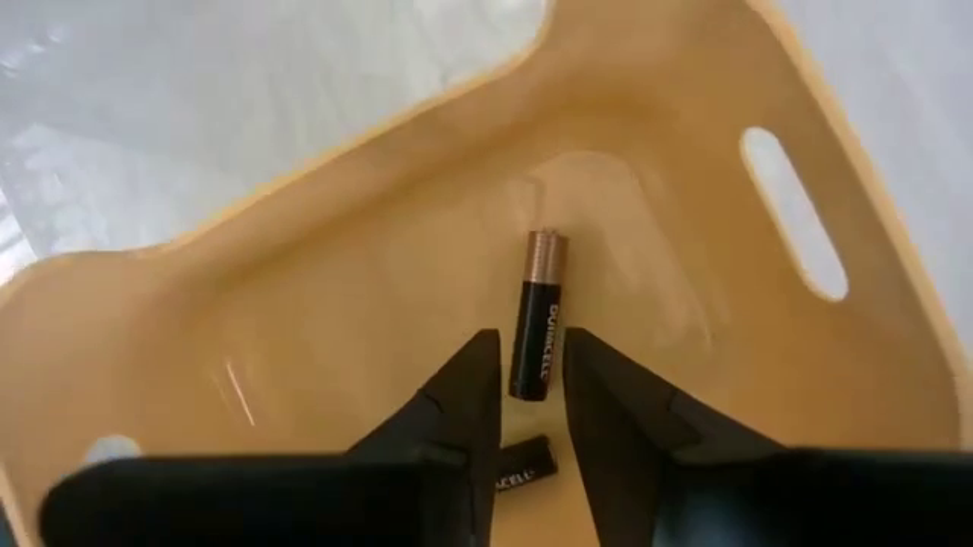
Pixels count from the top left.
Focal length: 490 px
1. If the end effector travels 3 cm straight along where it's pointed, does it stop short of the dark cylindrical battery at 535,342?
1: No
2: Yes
1
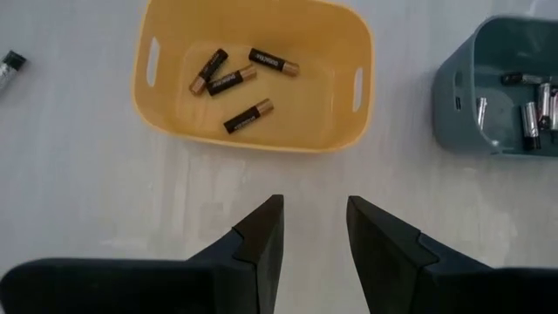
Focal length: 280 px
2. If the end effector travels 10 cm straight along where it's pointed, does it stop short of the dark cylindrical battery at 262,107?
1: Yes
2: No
1
